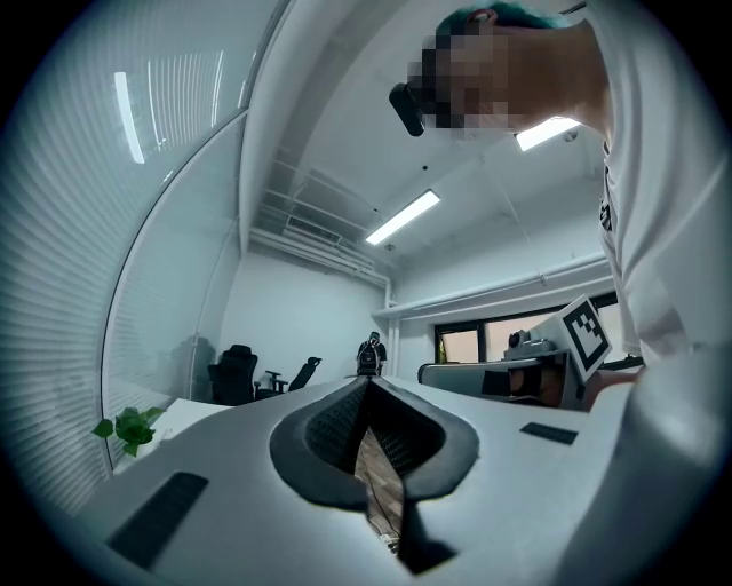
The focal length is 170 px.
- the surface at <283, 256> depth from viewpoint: 2.98 m
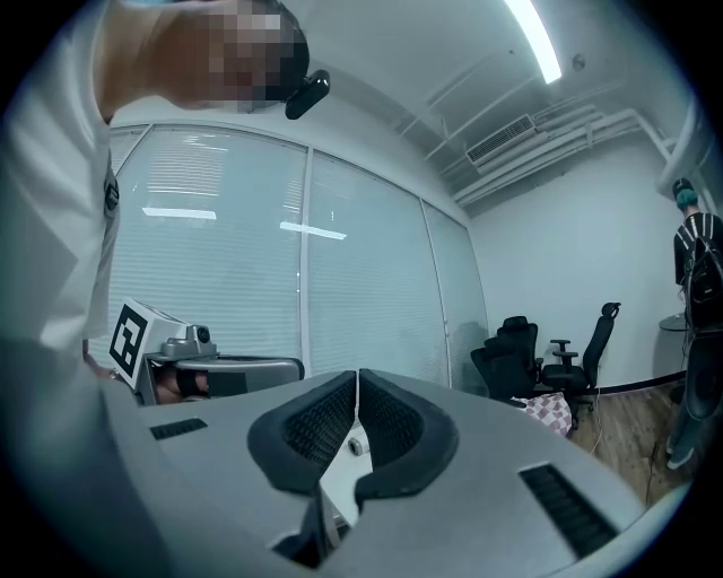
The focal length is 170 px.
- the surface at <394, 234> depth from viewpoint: 1.21 m
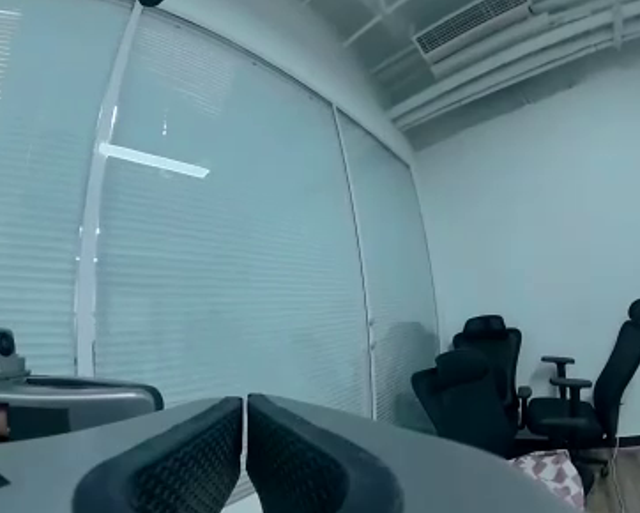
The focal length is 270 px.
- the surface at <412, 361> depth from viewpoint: 1.60 m
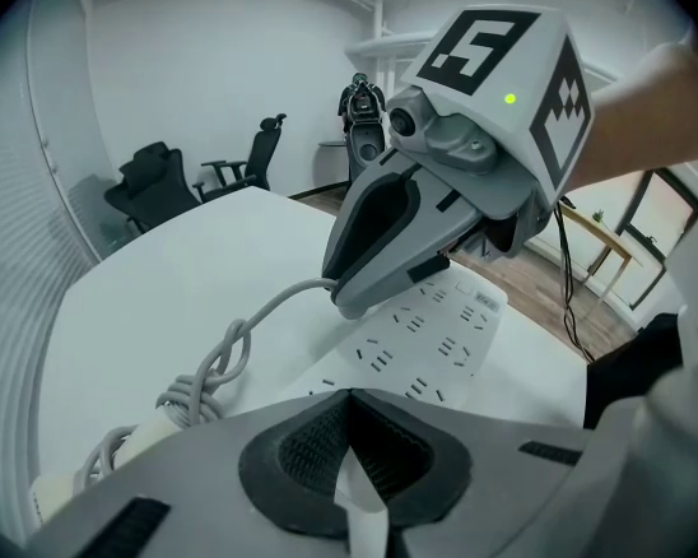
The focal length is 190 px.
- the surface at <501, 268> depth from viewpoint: 1.72 m
